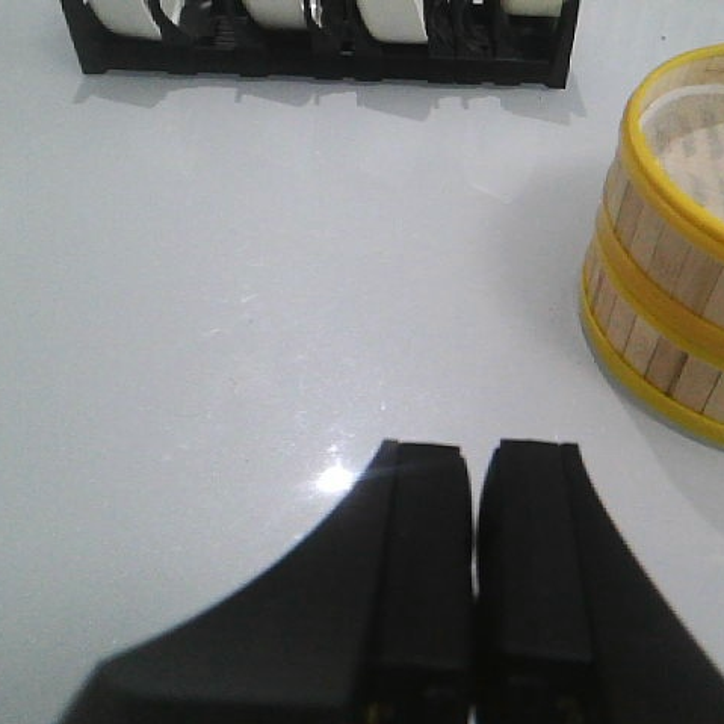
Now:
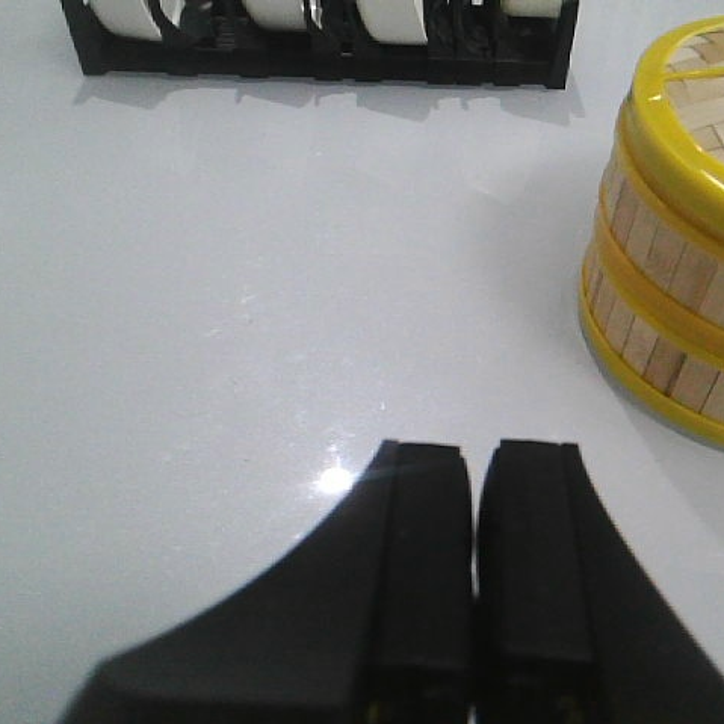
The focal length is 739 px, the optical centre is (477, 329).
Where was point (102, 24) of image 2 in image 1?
[101, 24]
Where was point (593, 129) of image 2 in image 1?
[594, 129]
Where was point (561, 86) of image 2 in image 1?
[562, 86]
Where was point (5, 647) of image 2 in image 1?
[4, 648]
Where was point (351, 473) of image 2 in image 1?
[351, 473]
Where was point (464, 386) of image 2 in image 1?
[466, 386]
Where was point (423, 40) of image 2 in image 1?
[424, 38]
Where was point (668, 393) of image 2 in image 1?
[670, 394]
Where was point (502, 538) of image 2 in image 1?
on the gripper
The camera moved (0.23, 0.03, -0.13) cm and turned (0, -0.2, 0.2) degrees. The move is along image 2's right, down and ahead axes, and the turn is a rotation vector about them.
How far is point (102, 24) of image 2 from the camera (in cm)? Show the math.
Match in image 1: (101, 24)
Lens distortion: small
Corrected for the turn = (101, 24) rotated by (0, 0.2, -0.2) degrees = (103, 26)
Parallax in y = 26 - 24 = 2 px, too small to triangulate
Depth by eye ≈ 58.7 cm
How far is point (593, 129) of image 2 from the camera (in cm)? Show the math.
Match in image 1: (594, 129)
Lens distortion: small
Corrected for the turn = (594, 129) rotated by (0, 0.2, -0.2) degrees = (596, 128)
Parallax in x = 596 - 593 = 3 px, too small to triangulate
Depth by eye ≈ 61.6 cm
